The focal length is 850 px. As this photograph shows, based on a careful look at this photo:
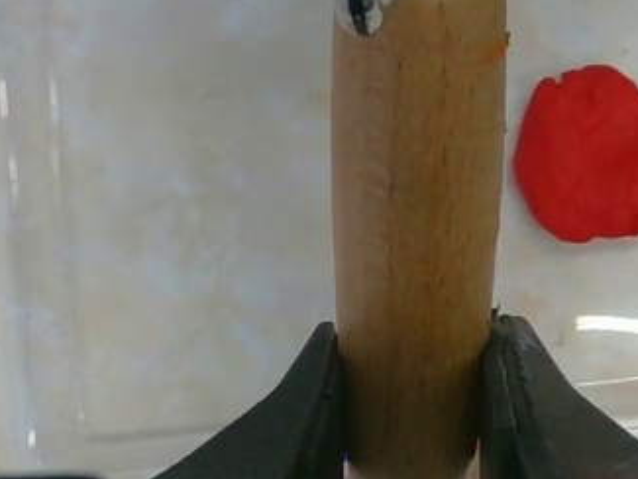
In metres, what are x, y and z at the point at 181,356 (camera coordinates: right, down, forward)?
(-0.053, 0.046, 0.349)

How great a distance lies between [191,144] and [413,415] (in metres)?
0.248

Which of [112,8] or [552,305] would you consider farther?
[112,8]

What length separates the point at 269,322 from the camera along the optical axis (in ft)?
1.119

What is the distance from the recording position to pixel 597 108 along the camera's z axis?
301 mm

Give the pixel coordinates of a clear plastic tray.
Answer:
(32,152)

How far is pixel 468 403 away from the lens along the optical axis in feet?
0.412

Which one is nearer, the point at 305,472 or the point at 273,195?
the point at 305,472

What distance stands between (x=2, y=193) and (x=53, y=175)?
0.024m

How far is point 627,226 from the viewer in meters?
0.295

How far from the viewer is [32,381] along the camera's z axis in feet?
1.193

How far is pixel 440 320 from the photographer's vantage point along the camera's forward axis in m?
0.116

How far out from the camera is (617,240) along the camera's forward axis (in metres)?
0.310

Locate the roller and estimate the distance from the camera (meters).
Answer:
[421,152], 0.104 meters

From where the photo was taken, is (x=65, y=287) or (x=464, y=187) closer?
(x=464, y=187)

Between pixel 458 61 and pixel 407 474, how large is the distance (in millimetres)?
64

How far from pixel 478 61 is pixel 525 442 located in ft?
0.148

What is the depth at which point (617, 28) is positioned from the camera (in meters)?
0.315

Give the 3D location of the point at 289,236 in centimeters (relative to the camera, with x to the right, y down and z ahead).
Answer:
(-1.0, -0.1, 34.1)
